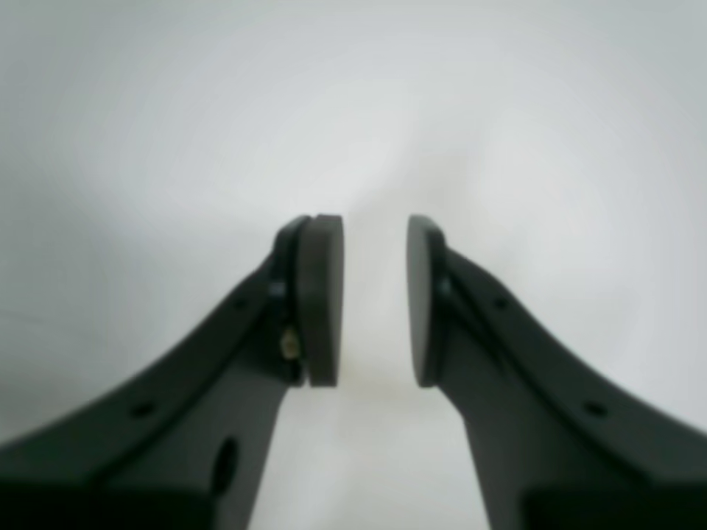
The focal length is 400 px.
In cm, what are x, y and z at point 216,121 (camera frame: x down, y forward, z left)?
(-7.8, 22.2, 7.4)

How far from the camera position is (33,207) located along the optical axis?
0.21 meters

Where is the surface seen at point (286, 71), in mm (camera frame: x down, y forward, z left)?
(-111, 233, 38)

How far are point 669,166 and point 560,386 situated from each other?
0.703 feet

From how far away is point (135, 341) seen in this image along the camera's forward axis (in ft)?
0.61

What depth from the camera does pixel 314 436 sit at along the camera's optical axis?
0.17 meters

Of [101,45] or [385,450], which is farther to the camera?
[101,45]

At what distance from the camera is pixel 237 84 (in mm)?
230

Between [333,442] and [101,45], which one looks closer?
[333,442]

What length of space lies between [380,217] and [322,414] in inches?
3.82

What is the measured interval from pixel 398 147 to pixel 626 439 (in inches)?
7.41

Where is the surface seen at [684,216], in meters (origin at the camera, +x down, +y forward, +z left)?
(-0.025, 0.198, -0.170)

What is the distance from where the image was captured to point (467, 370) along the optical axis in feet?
0.27

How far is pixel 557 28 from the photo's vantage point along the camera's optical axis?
236mm

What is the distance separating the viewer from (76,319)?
0.19m

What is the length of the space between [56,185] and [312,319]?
0.641ft

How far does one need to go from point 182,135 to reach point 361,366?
153 mm

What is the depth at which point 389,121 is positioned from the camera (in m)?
0.22

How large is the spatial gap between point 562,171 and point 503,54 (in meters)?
0.08

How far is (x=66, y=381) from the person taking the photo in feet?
0.59
